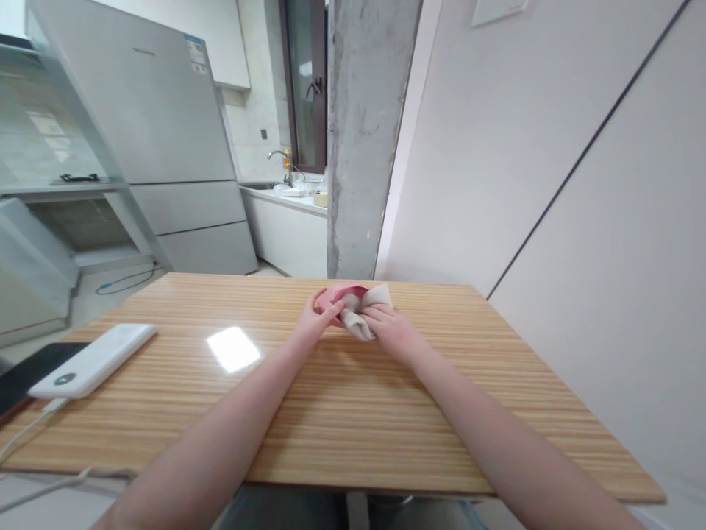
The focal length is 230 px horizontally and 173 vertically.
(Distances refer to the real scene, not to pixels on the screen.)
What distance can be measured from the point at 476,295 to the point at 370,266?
1.243 ft

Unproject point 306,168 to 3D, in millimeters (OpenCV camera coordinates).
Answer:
(-398, -1102, 1917)

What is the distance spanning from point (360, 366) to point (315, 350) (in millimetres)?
84

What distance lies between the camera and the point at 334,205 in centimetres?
82.3

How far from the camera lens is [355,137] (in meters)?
0.633

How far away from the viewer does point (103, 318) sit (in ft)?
1.452

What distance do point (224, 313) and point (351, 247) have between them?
53.2 cm

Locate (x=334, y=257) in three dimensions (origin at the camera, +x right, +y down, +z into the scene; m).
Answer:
(-0.081, -0.046, 0.983)

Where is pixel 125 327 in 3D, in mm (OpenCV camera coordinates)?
(-423, 153, 408)

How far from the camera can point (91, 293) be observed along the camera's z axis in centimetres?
166.1

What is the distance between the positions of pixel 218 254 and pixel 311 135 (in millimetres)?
1448

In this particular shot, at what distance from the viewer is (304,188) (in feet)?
4.386

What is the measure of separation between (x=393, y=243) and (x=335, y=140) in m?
0.466

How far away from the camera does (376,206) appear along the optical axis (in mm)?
696

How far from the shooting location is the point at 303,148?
1.896 metres

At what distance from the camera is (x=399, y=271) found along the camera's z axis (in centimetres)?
85.8

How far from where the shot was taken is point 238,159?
7.122ft
